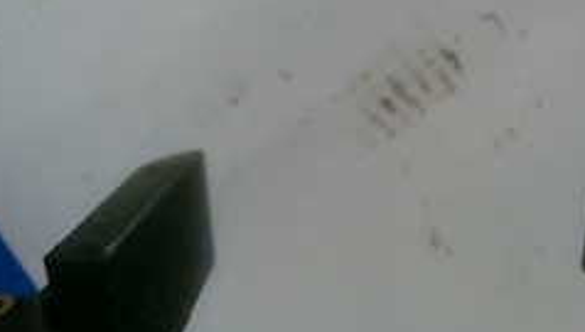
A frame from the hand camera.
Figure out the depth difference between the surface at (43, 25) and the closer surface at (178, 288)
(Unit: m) 0.225
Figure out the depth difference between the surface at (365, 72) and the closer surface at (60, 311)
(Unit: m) 0.227
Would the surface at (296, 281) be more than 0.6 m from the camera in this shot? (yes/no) no
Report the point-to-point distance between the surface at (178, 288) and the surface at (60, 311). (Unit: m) 0.023
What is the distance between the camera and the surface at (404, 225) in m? 0.294
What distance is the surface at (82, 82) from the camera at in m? 0.315
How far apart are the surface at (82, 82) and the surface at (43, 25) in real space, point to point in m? 0.040
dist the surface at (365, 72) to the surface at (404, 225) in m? 0.089
